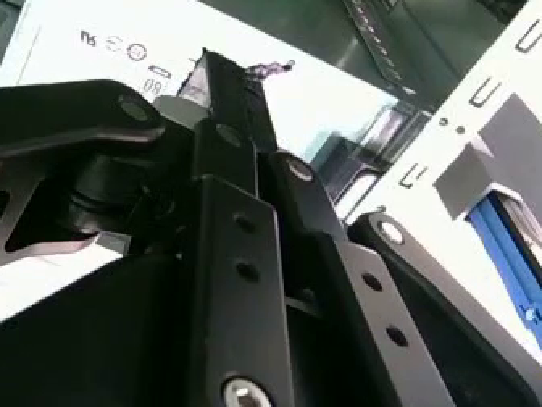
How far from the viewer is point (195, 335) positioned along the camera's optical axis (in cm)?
7.1

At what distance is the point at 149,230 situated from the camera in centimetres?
10.7

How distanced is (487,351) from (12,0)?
32.9cm

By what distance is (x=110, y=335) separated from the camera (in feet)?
0.245

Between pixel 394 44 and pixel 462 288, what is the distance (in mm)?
187

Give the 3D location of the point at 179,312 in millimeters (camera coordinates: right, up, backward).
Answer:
(-11, -13, -78)

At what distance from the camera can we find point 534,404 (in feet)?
0.317

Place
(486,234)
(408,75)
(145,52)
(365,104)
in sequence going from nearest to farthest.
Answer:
(145,52)
(365,104)
(408,75)
(486,234)

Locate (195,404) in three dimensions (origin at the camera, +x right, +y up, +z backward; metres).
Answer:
(-0.007, -0.019, -0.064)

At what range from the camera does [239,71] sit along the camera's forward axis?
0.151 m

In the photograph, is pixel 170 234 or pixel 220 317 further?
pixel 170 234

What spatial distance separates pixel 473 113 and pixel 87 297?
6.82 inches

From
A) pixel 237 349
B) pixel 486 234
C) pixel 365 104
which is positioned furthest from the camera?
pixel 486 234

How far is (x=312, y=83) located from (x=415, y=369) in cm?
15.3

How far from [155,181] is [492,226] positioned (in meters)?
0.326

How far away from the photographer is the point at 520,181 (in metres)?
0.361

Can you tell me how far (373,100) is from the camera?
9.11 inches

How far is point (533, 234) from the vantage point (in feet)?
1.280

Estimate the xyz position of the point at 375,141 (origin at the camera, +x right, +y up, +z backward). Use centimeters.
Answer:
(3.7, 2.3, -24.0)

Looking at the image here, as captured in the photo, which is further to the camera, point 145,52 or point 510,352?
point 145,52

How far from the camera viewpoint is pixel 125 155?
0.349 ft

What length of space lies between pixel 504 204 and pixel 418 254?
11.98 inches

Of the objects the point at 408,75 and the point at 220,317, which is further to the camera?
the point at 408,75
